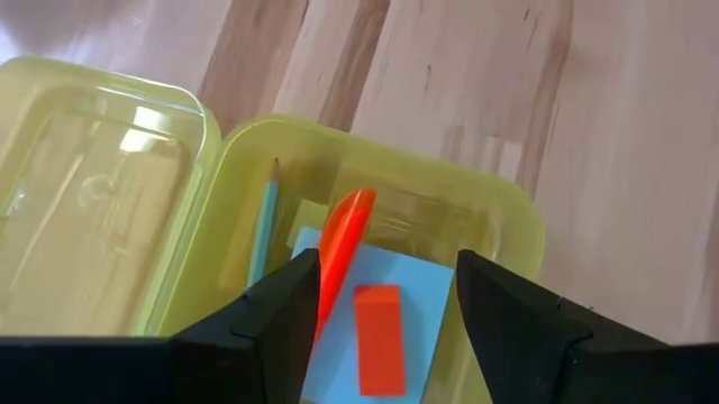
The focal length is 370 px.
The horizontal and vertical correction to target the red eraser at (378, 339) is 3 millimetres left and 60 millimetres down.
Relative to the end effector, the thin blue pencil at (266, 229) falls on the left.
For the tool tip to get to the yellow-green case at (371, 168), move it 5 millimetres left, 7 millimetres up and 92 millimetres forward.
The lateral shift required before the jaws line up with the red-orange marker at (342, 242) is 19 millimetres left.
